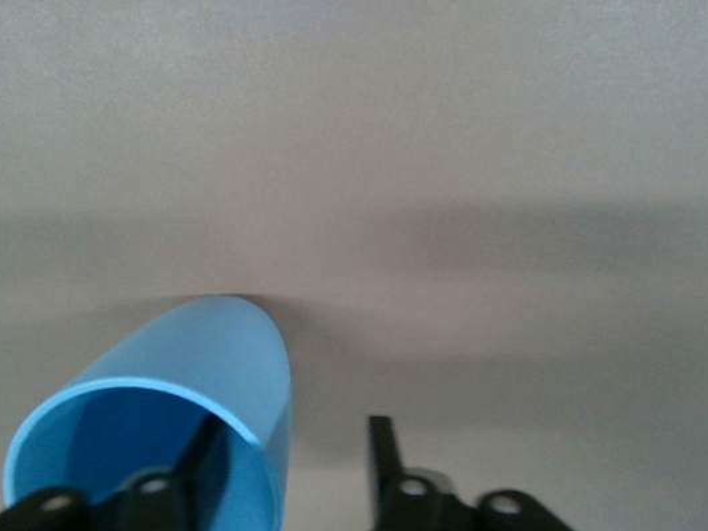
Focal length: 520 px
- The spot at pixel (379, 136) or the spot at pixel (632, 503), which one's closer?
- the spot at pixel (379, 136)
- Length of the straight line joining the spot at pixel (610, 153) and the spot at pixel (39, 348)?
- 274 mm
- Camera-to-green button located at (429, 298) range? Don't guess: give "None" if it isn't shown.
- None
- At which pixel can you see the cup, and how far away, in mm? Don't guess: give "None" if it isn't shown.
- (192, 369), 146 mm
